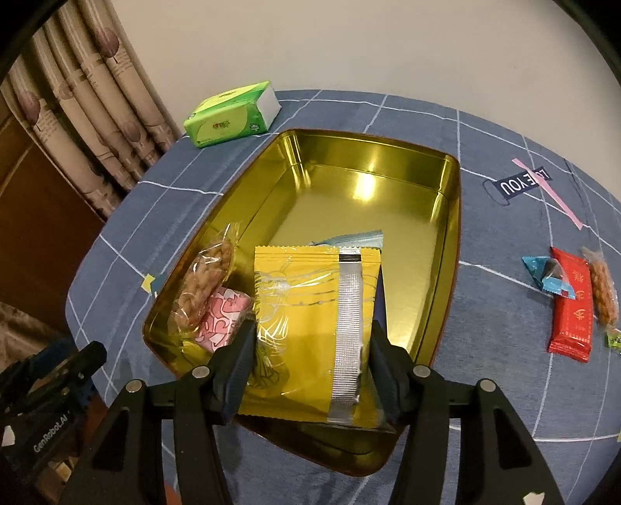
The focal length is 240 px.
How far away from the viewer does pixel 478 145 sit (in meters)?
0.23

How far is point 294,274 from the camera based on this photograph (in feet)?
0.40

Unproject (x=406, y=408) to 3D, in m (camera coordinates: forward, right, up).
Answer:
(0.062, 0.031, -0.046)

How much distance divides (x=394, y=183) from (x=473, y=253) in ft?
0.33

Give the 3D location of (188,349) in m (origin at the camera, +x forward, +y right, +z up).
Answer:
(0.164, -0.097, -0.068)

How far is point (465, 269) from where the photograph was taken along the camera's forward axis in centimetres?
16.4

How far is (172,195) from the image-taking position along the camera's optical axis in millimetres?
287

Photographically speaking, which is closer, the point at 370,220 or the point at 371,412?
the point at 371,412

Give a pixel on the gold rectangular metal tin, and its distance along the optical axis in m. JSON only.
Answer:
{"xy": [388, 187], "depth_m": 0.216}

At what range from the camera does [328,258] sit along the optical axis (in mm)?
126

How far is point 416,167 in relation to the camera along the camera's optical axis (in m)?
0.19

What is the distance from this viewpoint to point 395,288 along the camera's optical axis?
0.554 ft

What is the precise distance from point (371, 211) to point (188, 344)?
7.56 inches

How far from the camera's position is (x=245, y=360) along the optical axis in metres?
0.09

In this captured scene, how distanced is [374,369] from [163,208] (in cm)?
31.9

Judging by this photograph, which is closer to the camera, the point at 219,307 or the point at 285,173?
the point at 219,307

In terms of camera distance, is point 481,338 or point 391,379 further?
point 481,338

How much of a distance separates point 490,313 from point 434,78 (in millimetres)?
359

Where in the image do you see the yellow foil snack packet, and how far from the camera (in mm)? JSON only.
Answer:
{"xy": [311, 330], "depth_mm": 106}
